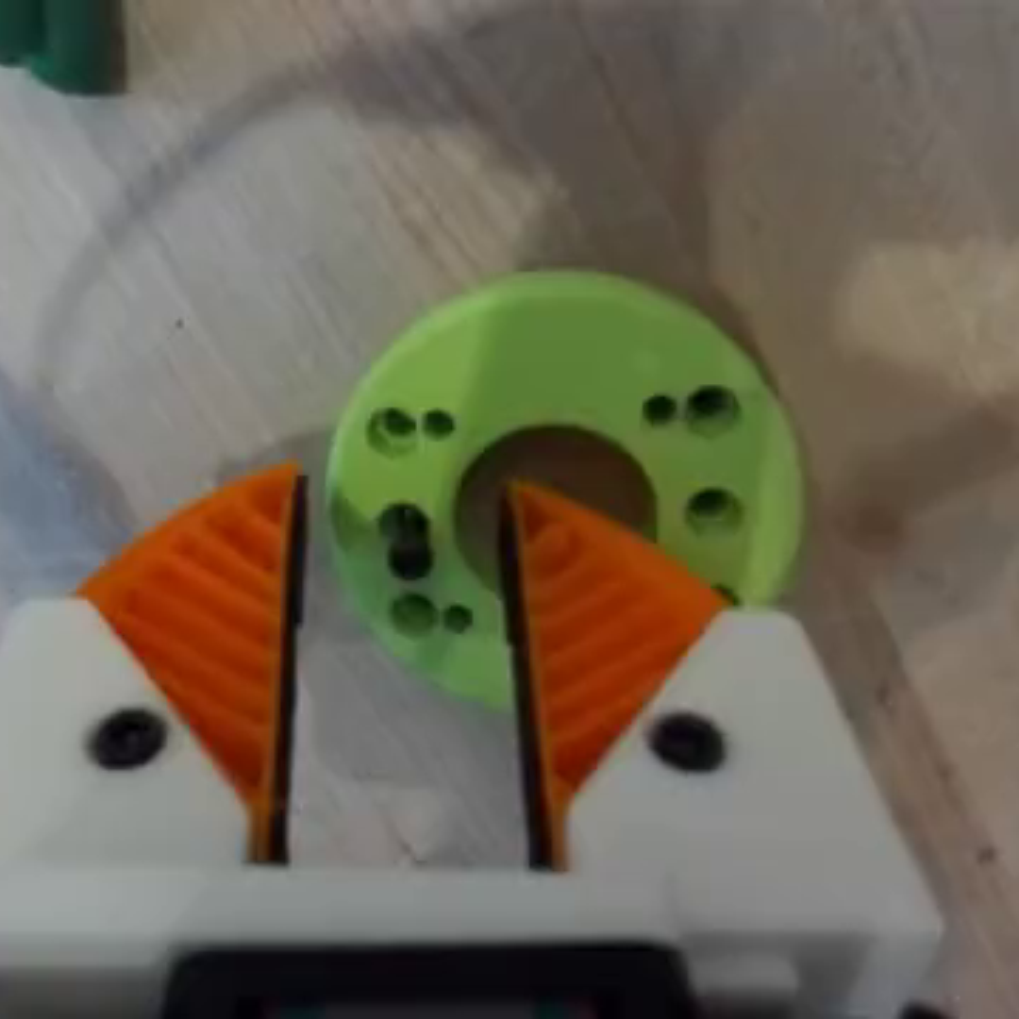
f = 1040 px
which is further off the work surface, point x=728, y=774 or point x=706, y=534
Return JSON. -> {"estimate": "point x=728, y=774"}
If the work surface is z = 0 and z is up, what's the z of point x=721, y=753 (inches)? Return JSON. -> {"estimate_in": 4.6}
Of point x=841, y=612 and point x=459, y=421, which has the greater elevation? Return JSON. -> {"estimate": "point x=459, y=421"}
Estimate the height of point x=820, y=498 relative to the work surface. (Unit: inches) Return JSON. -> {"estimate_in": 0.0}
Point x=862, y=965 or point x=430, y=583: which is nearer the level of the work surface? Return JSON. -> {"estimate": "point x=430, y=583"}
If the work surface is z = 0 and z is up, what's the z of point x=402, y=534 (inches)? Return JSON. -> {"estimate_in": 1.0}
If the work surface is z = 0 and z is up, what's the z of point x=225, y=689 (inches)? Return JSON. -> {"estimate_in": 4.5}
